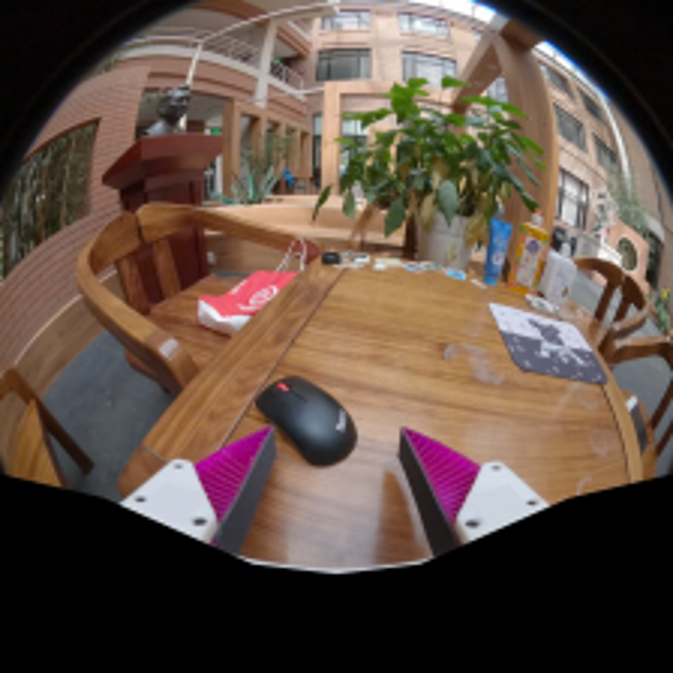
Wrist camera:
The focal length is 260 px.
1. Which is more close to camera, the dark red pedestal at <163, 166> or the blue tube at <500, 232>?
The blue tube, by the look of it.
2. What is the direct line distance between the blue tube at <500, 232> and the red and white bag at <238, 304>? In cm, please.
Around 69.4 cm, point to point.
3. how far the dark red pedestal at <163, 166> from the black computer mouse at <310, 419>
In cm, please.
It's about 148.9 cm.
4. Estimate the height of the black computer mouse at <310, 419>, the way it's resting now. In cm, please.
I'd say 2.5 cm.
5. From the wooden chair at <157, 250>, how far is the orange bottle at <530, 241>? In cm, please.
They're about 112.9 cm apart.
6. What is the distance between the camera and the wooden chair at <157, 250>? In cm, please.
Close to 73.8 cm.
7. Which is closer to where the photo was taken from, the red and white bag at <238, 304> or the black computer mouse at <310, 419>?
The black computer mouse sits closer.
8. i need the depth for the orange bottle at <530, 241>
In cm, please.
That's 45.7 cm.
